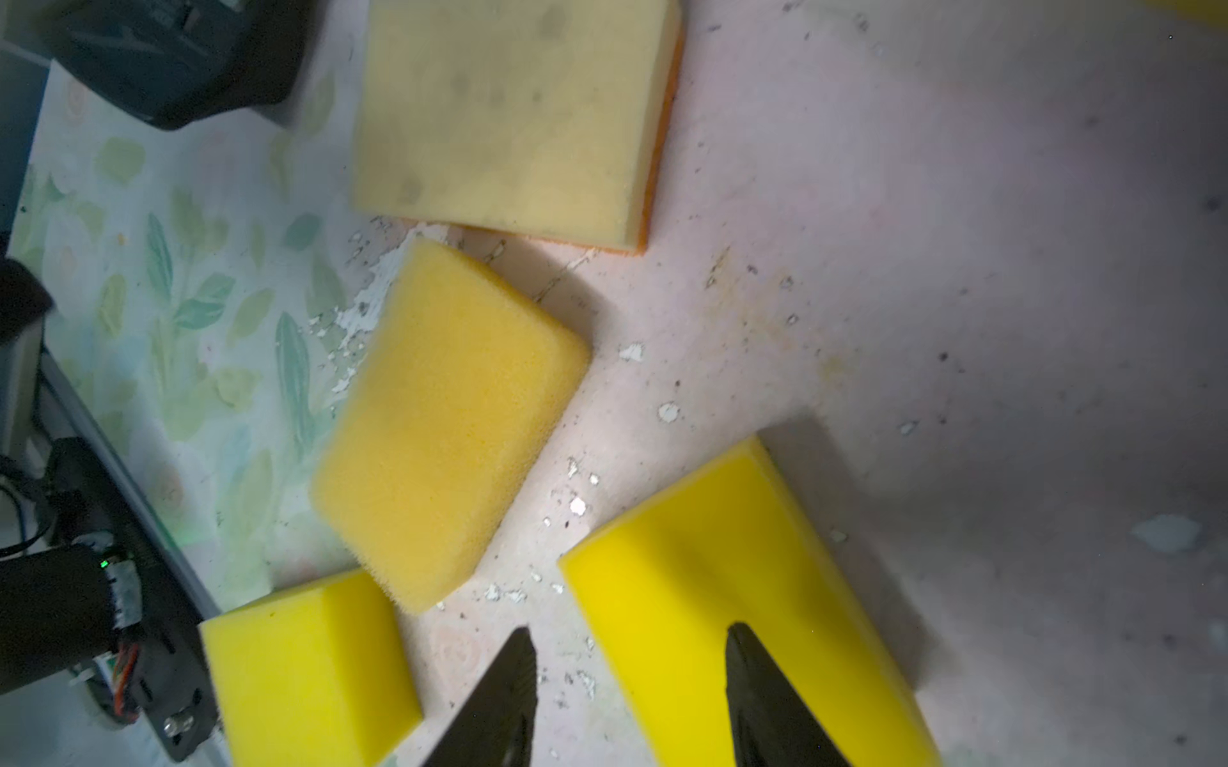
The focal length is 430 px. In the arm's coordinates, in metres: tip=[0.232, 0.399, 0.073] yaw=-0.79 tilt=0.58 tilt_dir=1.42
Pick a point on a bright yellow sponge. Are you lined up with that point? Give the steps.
Bright yellow sponge: at (744, 598)
Spot straight below the gripper: (658, 590)
Gap right in the picture: about 0.024 m
Gap up in the picture: about 0.002 m
Picture right, in the arm's axes = (cos(yaw), sin(yaw)) = (cos(-0.79), sin(-0.79)) = (0.704, -0.710)
Picture up, in the arm's axes = (-sin(yaw), cos(yaw)) = (0.710, 0.704)
Move = gap right * picture right + gap up * picture up = 0.024 * (0.704, -0.710) + 0.002 * (0.710, 0.704) = (0.018, -0.016) m
Target = tip + move = (0.232, 0.399) + (0.018, -0.016) = (0.250, 0.383) m
Length of the move = sqrt(0.018^2 + (-0.016)^2) = 0.024 m
Lined up (within 0.02 m)? 0.024 >= 0.02, so no
